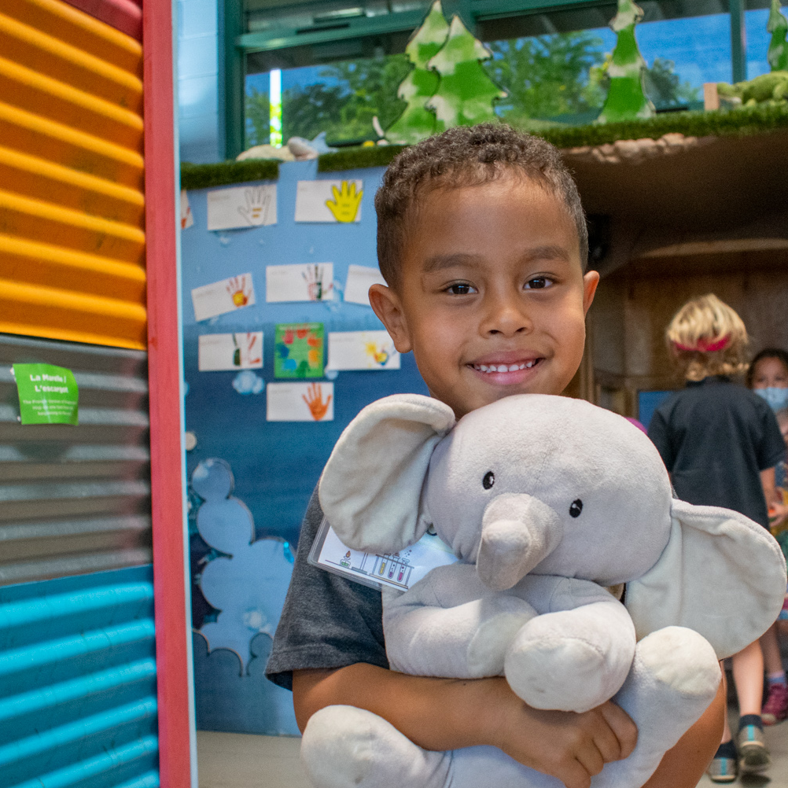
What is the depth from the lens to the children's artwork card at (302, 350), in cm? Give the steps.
Edge pixels: (299, 322), (299, 379)
Physical size across the line of sight: about 20.5 cm
Apparent size = 379 - 322 = 57 px
Focal length: about 1010 px
Distance = focal length * physical size / apparent size = 1010 * 20.5 / 57 = 363.2 cm
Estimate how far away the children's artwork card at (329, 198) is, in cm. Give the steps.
Edge pixels: (296, 201), (362, 201)
Physical size across the line of sight: about 23.8 cm
Apparent size = 362 - 296 = 66 px
Distance = focal length * physical size / apparent size = 1010 * 23.8 / 66 = 364.2 cm
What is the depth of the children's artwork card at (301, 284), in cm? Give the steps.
Edge pixels: (266, 284), (333, 283)
Physical size across the line of sight: about 24.7 cm
Apparent size = sqrt((333 - 266)^2 + (284 - 283)^2) = 67 px
Distance = focal length * physical size / apparent size = 1010 * 24.7 / 67 = 372.3 cm
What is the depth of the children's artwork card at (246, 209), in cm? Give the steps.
Edge pixels: (207, 210), (276, 203)
Physical size across the line of sight: about 25.7 cm
Apparent size = sqrt((276 - 207)^2 + (210 - 203)^2) = 69 px
Distance = focal length * physical size / apparent size = 1010 * 25.7 / 69 = 376.2 cm
